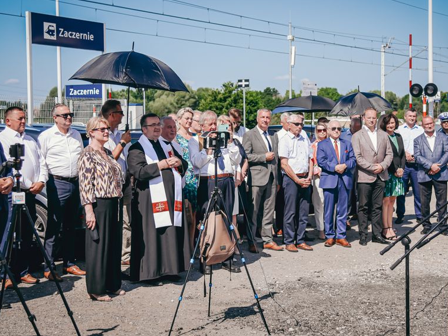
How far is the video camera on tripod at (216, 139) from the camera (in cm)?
564.5
